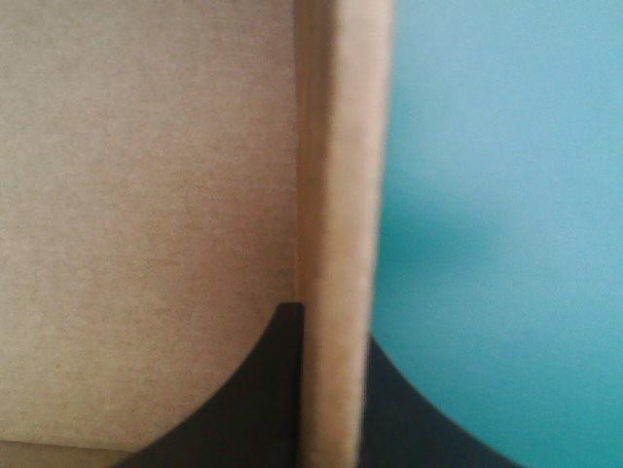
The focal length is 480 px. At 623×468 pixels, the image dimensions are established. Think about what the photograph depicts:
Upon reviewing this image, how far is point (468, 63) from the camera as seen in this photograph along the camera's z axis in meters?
0.136

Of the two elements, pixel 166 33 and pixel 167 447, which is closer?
pixel 167 447

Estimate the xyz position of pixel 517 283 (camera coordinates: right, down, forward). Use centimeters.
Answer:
(6.4, 2.2, 14.9)

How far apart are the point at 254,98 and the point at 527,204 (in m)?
0.086

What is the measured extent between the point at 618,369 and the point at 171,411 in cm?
14.4

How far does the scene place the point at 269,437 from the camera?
0.215ft

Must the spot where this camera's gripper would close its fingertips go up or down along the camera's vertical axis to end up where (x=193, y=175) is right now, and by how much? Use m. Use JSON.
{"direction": "up", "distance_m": 0.043}

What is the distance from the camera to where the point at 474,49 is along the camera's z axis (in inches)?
5.31

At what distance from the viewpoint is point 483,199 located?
5.68 inches

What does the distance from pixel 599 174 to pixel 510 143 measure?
1.06 inches

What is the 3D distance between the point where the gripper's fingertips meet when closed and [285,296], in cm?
2.6

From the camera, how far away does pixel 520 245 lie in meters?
0.147

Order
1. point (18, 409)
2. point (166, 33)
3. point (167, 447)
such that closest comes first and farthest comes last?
point (167, 447), point (166, 33), point (18, 409)

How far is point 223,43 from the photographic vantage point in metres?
0.133

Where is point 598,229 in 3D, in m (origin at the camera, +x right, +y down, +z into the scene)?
(0.085, 0.005, 0.144)

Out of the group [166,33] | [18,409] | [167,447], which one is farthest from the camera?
[18,409]

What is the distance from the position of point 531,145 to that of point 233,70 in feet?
0.288

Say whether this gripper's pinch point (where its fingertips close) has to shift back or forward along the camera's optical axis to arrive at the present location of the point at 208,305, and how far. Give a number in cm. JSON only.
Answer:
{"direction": "forward", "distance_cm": 2.8}

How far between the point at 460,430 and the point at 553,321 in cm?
9.8

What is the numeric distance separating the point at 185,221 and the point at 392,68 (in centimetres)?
7.6

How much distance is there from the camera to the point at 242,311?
5.89 inches

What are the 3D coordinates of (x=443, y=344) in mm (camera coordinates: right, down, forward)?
(43, 43, 156)

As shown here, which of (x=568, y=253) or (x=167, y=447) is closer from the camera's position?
(x=167, y=447)

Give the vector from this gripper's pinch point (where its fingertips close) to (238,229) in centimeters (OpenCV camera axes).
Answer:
(-2.3, -2.7, 2.2)

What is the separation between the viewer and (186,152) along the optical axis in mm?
141

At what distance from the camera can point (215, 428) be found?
68 mm

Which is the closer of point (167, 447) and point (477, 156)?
point (167, 447)
